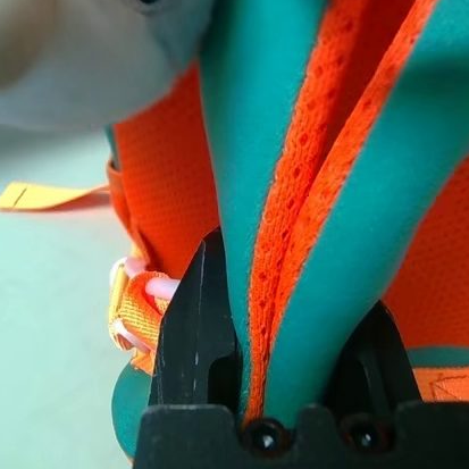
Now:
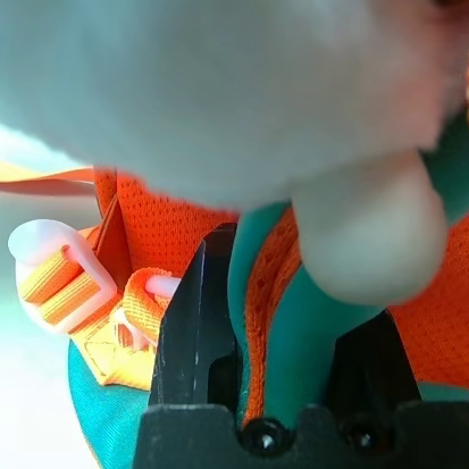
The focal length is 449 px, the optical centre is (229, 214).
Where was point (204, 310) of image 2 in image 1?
on the gripper
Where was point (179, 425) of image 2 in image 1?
on the gripper
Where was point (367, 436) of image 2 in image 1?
on the gripper
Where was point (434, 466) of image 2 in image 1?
on the gripper
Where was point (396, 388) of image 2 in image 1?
on the gripper
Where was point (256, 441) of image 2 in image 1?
on the gripper
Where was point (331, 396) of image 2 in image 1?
on the gripper
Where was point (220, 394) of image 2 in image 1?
on the gripper
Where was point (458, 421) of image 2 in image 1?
on the gripper
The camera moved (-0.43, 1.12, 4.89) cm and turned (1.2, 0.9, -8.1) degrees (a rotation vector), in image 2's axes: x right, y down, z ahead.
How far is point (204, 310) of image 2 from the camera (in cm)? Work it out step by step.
In image 1: it moves with the camera, so can't triangulate
Depth ≈ 8.8 cm
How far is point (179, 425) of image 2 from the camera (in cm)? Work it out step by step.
In image 1: it moves with the camera, so can't triangulate
Depth ≈ 6.3 cm
